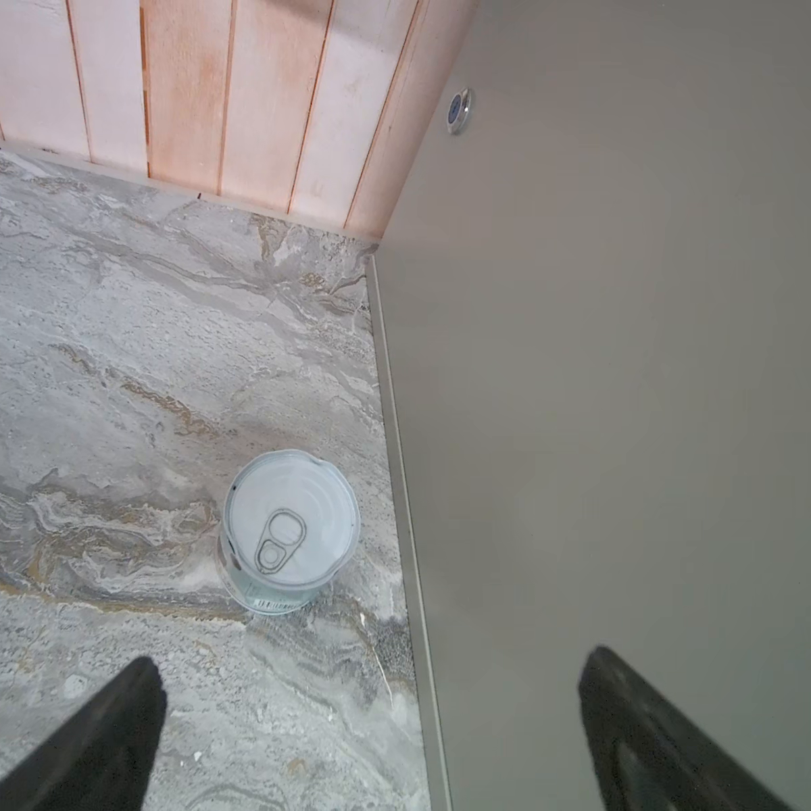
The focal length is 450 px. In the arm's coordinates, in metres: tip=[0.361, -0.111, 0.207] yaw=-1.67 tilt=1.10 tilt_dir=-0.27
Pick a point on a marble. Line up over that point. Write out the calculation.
Marble: at (30, 345)
Going straight down, the gripper lands at: (250, 727)
Error right in the picture ≈ -0.175 m
Error up in the picture ≈ 0.204 m
Picture right, in the arm's axes = (cos(yaw), sin(yaw)) = (cos(-1.67), sin(-1.67)) = (-0.099, -0.995)
Picture up, in the arm's axes = (-sin(yaw), cos(yaw)) = (0.995, -0.099)
Move = error right × picture right + error up × picture up = -0.175 × (-0.099, -0.995) + 0.204 × (0.995, -0.099) = (0.220, 0.154) m
Target = tip + move = (0.361, -0.111) + (0.220, 0.154) = (0.581, 0.043) m
Distance to move = √(0.220² + 0.154²) = 0.269 m
Lined up to begin with (within 0.02 m)? 0.269 ≥ 0.02, so no
